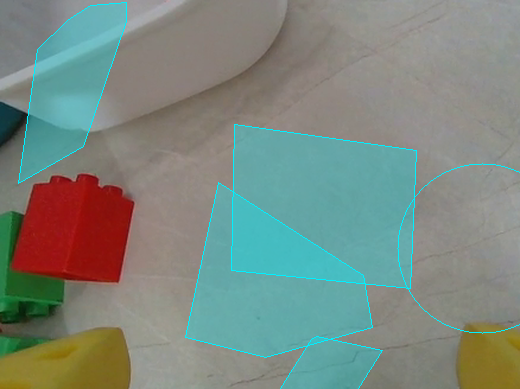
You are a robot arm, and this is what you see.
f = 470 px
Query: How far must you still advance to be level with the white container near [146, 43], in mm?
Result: 109
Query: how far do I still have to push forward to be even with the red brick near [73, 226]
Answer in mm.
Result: 91
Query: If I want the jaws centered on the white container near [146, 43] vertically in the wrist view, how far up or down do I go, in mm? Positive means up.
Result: 40
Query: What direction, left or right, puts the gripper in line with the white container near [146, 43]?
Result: left
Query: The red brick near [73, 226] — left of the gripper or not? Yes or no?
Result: yes
